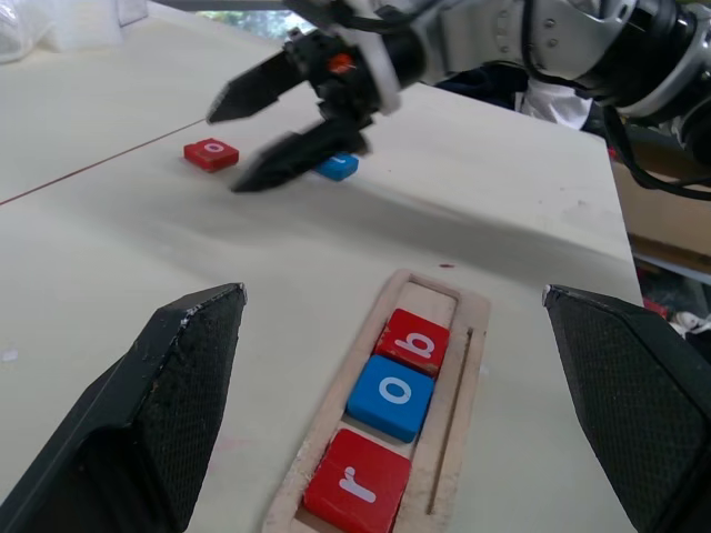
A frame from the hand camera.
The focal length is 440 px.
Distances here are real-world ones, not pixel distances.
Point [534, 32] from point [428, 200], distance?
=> Looks like 147 millimetres.
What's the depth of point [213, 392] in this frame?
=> Close to 81 millimetres.
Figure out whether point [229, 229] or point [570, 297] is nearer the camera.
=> Point [570, 297] is nearer the lens.
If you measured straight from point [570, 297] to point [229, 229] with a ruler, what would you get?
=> The distance is about 228 millimetres.
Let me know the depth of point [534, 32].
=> Somewhere near 249 millimetres.
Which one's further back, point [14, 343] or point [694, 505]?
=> I'd go with point [14, 343].
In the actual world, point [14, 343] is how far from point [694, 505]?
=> Around 234 millimetres, point to point.
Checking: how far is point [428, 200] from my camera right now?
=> Roughly 365 millimetres.
